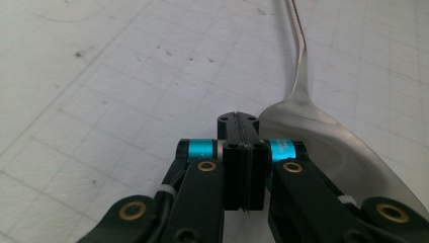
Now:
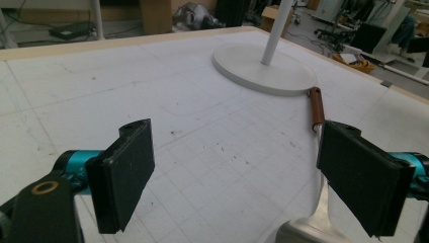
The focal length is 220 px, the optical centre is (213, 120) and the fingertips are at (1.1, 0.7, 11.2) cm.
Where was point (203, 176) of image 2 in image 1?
[157, 106]
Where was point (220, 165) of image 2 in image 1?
[174, 79]
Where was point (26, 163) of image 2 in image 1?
out of view
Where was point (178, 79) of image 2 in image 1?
out of view
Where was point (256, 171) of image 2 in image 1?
[228, 68]
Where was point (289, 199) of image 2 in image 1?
[282, 92]
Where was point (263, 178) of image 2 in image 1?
[240, 75]
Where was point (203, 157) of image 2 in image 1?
[145, 76]
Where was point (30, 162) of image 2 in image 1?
out of view
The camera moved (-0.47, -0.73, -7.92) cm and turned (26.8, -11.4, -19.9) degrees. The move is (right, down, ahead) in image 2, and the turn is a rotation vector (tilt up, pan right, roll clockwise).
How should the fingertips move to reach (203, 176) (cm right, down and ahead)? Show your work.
Same point in image 1: (157, 106)
Lens distortion: small
Corrected for the turn = (157, 106) rotated by (-26.8, 11.4, 19.9) degrees = (190, 199)
Disparity in y = 199 - 176 = 23 px
Pixels from centre = 199 - 120 = 79 px
Depth = (focal length · move down - pixels from centre · move ahead) / disparity = (220 · (-0.73) - 79 · (-7.92)) / 23 = (-160.6 - (-625.68)) / 23 = 465.08 / 23 = 20.2 cm
Right of the camera = (x - centre x) · depth / focal length = (203 - 213) · 20.2 / 220 = -0.9 cm
Down from the camera = (y - centre y) · depth / focal length = (176 - 120) · 20.2 / 220 = 5.1 cm
Offset = (right, down, depth) - fingertips = (-0.9, 5.1, 20.2) - (1.1, 0.7, 11.2) = (-2.0, 4.4, 9.0) cm
Would closing now pinch that exact spot? no
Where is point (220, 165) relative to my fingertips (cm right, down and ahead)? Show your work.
Same point in image 1: (174, 79)
Lens distortion: small
Corrected for the turn = (174, 79) rotated by (-26.8, 11.4, 19.9) degrees = (216, 179)
Disparity in y = 179 - 165 = 14 px
Pixels from centre = 179 - 120 = 59 px
Depth = (focal length · move down - pixels from centre · move ahead) / disparity = (220 · (-0.73) - 59 · (-7.92)) / 14 = (-160.6 - (-467.28)) / 14 = 306.68 / 14 = 21.9 cm
Right of the camera = (x - centre x) · depth / focal length = (220 - 213) · 21.9 / 220 = 0.7 cm
Down from the camera = (y - centre y) · depth / focal length = (165 - 120) · 21.9 / 220 = 4.5 cm
Offset = (right, down, depth) - fingertips = (0.7, 4.5, 21.9) - (1.1, 0.7, 11.2) = (-0.4, 3.8, 10.7) cm
Would closing now pinch that exact spot? no
